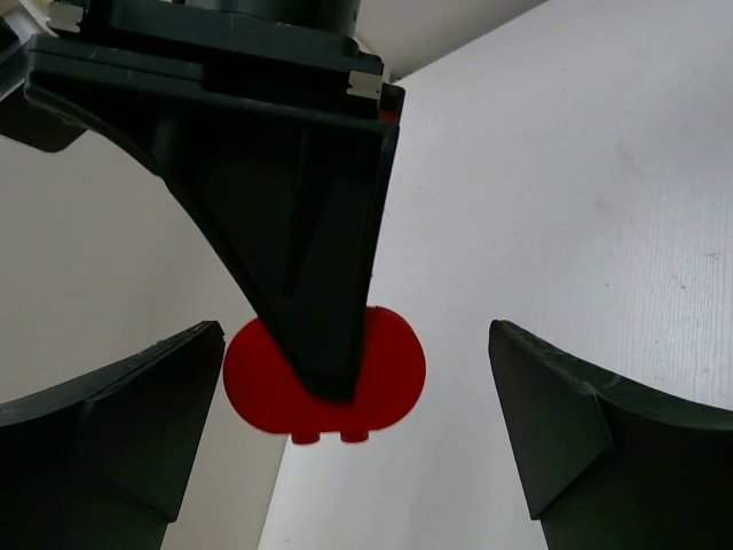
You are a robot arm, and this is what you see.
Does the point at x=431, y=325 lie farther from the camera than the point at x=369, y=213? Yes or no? Yes
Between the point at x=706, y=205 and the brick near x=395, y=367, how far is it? 397 mm
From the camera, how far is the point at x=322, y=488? 603 mm
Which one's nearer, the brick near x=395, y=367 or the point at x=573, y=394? The point at x=573, y=394
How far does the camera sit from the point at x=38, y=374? 499 mm
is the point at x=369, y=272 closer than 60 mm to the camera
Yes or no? No
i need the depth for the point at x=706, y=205 394 mm
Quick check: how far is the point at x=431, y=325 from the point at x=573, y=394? 488 mm
